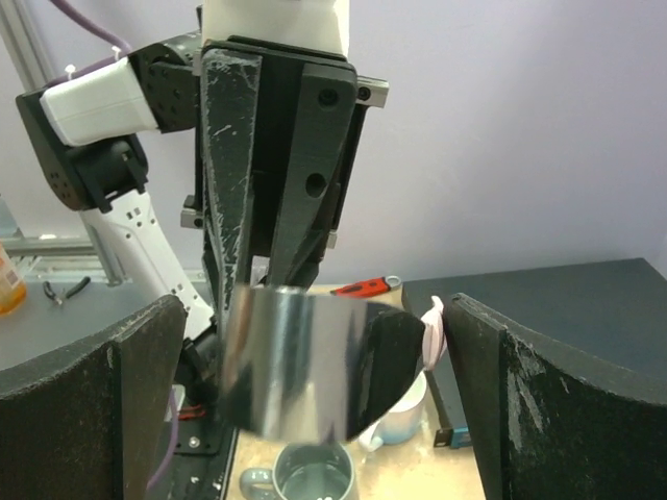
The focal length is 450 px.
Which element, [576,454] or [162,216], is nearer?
[576,454]

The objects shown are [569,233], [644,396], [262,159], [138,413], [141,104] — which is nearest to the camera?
[644,396]

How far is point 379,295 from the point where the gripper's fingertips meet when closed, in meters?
0.691

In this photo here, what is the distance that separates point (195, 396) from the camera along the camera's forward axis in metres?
0.631

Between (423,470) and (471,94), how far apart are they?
0.533 meters

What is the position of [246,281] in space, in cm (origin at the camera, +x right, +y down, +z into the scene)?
(-3.5, 1.3, 18.0)

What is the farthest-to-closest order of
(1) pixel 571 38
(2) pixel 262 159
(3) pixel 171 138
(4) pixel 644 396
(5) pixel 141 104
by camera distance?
(3) pixel 171 138
(1) pixel 571 38
(5) pixel 141 104
(2) pixel 262 159
(4) pixel 644 396

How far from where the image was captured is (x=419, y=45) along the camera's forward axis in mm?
644

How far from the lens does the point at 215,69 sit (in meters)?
0.165

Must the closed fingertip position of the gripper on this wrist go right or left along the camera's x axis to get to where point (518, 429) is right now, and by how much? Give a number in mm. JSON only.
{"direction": "right", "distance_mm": 46}

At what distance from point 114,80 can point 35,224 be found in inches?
34.41

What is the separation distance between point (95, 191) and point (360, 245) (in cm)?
49.1

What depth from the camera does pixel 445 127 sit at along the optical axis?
2.345 ft

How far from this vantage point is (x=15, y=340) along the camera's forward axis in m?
0.765

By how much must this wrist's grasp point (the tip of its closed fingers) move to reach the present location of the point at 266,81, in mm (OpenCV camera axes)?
(-19, -82, 25)

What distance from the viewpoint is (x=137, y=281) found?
53.8 centimetres

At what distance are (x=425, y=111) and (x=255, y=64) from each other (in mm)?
581

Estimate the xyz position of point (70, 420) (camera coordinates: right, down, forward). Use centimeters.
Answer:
(-4.8, 3.1, 7.9)

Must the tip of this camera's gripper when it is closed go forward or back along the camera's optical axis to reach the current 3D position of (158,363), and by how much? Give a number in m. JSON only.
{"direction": "back", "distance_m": 0.027}

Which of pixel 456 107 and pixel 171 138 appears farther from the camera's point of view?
pixel 171 138

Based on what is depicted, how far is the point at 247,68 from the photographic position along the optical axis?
0.165 metres

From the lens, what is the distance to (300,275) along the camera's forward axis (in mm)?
215

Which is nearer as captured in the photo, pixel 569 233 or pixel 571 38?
pixel 571 38

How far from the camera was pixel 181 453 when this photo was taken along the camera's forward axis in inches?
23.31

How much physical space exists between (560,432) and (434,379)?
1.915 feet

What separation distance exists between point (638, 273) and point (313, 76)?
827 mm

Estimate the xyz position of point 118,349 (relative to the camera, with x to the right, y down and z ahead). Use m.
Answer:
(-0.048, 0.022, 0.098)
